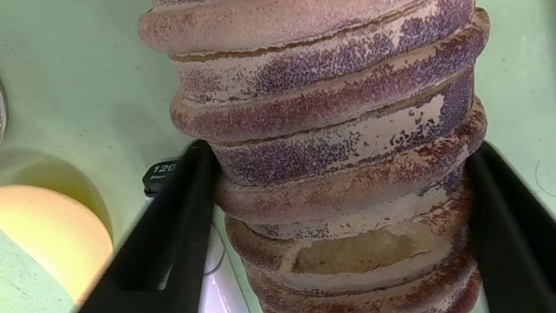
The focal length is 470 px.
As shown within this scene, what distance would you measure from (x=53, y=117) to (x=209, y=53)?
80 millimetres

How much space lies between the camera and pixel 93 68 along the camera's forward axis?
0.464 feet

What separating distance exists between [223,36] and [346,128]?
0.030 meters

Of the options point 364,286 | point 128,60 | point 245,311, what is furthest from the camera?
point 245,311

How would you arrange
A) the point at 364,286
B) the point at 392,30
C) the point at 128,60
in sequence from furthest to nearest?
the point at 128,60 > the point at 364,286 > the point at 392,30

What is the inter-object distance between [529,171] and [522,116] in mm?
19

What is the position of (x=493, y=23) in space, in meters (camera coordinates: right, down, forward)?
(0.056, -0.035, 0.120)

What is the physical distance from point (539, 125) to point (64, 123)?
0.477 ft

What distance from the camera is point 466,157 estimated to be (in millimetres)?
106

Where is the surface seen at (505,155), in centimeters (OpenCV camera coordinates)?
(6.9, 0.0, 13.8)

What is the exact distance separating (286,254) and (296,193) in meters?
0.018

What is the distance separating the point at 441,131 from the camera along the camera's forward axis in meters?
0.101

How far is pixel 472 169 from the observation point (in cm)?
11.5

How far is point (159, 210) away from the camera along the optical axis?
10.4 centimetres

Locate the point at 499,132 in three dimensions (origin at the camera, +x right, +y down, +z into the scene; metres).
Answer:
(0.065, -0.007, 0.135)

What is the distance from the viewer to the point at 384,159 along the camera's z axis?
0.099 meters

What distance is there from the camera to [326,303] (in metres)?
0.116

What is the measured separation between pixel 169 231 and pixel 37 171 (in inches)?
3.33

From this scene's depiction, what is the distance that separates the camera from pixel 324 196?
0.330 feet

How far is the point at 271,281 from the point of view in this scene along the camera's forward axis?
122 mm

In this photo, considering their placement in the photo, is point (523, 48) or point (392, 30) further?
point (523, 48)

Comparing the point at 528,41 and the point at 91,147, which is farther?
the point at 91,147
